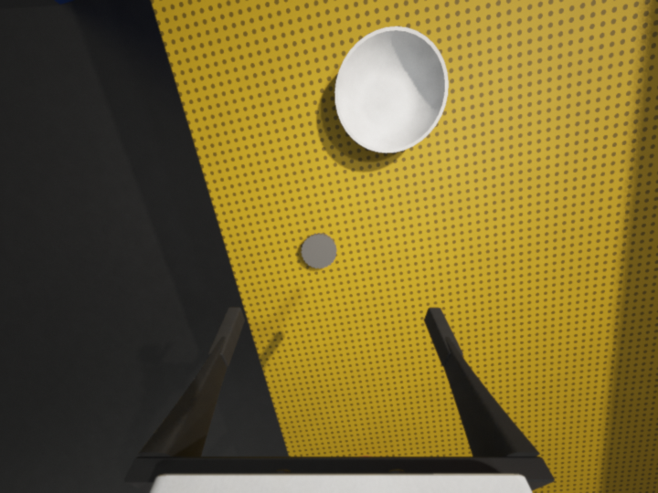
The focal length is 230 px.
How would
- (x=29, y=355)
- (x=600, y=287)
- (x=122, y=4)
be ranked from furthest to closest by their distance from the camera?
(x=29, y=355) → (x=122, y=4) → (x=600, y=287)

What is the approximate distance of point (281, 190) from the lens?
297 millimetres

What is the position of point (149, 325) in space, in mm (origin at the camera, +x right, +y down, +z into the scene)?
(-1010, 445, 1305)

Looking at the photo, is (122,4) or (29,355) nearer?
(122,4)

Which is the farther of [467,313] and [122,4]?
[122,4]

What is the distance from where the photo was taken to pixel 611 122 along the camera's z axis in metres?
0.264

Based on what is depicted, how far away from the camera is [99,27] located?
3.198 ft

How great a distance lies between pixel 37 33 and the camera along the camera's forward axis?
0.989 meters

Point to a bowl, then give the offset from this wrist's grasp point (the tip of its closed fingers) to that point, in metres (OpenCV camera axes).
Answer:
(391, 89), offset (0.068, -0.217, 0.125)

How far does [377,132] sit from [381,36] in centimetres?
8.6

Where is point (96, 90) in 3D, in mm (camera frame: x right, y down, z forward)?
(-1035, -693, 1032)

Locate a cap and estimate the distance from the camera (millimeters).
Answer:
[319, 250], 302 millimeters

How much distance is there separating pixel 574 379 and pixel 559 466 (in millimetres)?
171

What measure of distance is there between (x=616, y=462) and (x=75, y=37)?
207.3 centimetres

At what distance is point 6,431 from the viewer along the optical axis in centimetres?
154.3

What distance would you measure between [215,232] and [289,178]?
3.321 ft

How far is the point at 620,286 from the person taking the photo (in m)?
0.308

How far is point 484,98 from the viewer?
0.264 meters

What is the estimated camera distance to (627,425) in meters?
0.359
